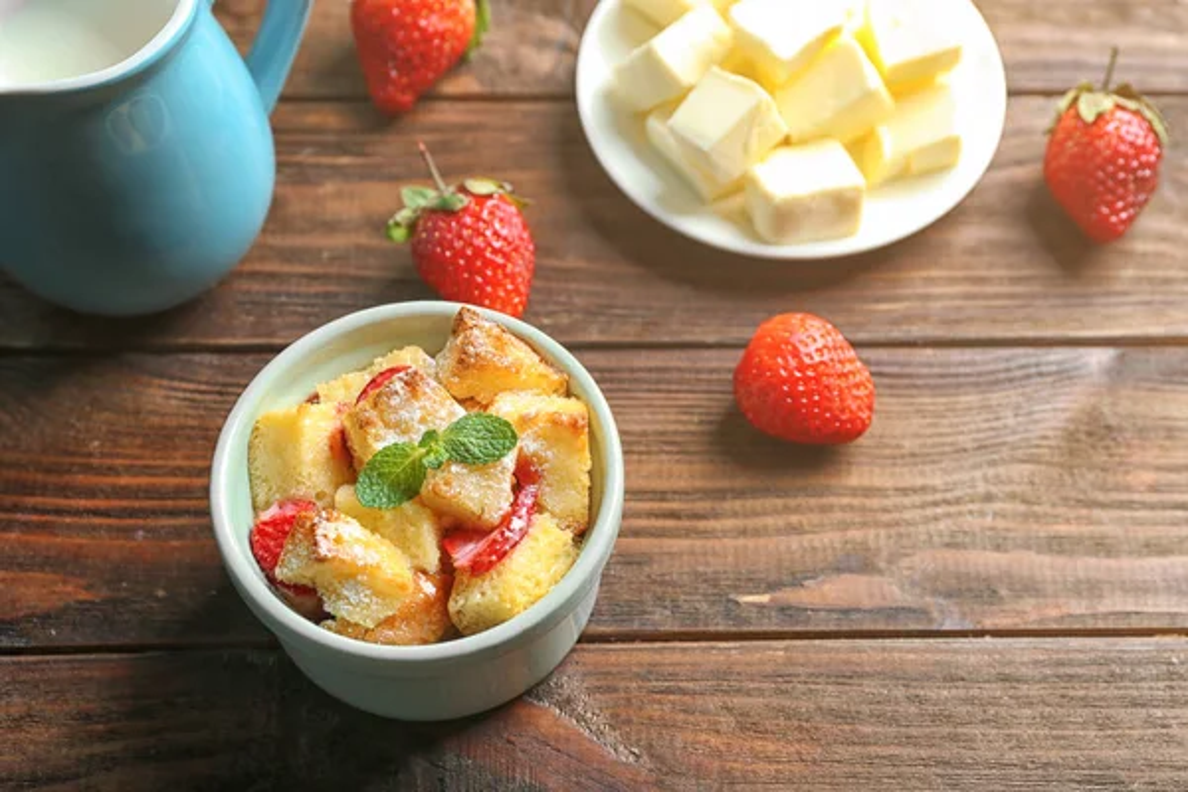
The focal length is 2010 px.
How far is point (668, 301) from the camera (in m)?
0.532
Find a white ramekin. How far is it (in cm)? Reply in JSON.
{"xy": [440, 662], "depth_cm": 41.2}
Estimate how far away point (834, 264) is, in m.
0.539
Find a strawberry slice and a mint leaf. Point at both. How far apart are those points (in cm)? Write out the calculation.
Strawberry slice: at (503, 535), depth ≈ 42.7 cm
Mint leaf: at (478, 438), depth ≈ 43.0 cm
Offset in the image plane ≈ 2.1 cm
Depth offset = 43.0 - 42.7 = 0.3 cm
Distance = √(offset in the image plane² + depth offset²) = √(2.1² + 0.3²) = 2.1 cm
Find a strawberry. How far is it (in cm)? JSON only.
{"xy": [1103, 157], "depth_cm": 53.3}
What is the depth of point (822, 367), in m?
0.495
